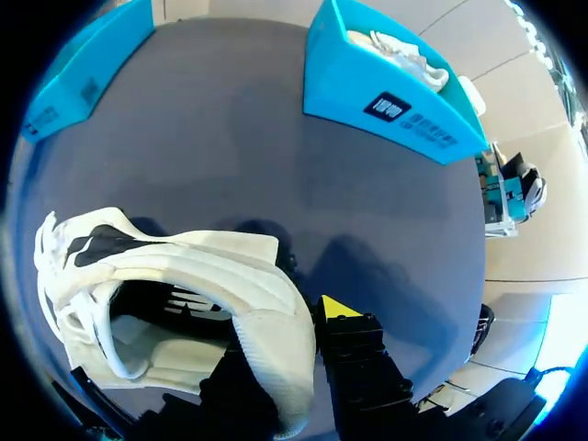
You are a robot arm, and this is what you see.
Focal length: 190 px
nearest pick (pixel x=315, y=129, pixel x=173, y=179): pixel x=173, y=179
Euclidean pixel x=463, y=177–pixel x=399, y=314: 44.0 centimeters
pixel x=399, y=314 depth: 28.0 centimeters
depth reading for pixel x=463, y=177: 41.7 centimeters
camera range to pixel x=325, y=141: 26.3 centimeters
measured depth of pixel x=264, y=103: 23.6 centimeters
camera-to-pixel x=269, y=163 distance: 23.2 centimeters
